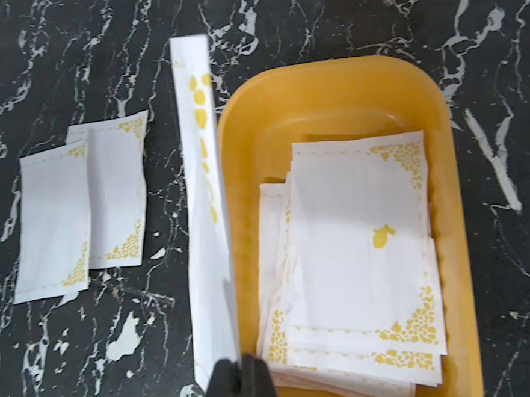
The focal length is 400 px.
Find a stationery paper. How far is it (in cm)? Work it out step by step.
Location: (114, 137)
Edges: (106, 120), (119, 266)
Span in the image = sqrt((119 - 106)^2 + (266 - 120)^2) = 147 px
Real span: about 14.4 cm
Depth = focal length * real span / span in the image = 400 * 14.4 / 147 = 39.2 cm
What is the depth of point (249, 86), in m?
0.32
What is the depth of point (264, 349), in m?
0.29
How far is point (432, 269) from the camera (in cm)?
27.6
